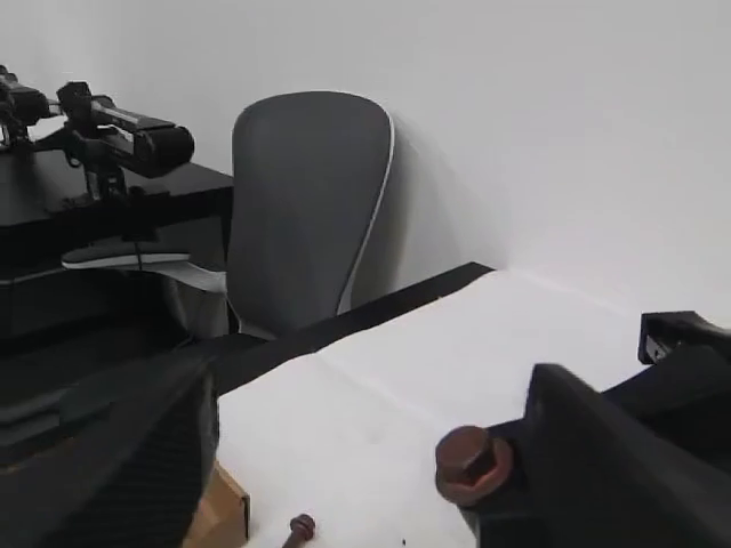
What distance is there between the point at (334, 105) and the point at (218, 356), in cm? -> 60.4
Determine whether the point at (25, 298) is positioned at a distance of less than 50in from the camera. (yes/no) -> no
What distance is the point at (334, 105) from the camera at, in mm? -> 1087
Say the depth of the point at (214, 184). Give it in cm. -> 144.5
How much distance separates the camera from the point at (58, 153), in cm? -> 177.4
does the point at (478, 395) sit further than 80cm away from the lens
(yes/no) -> no
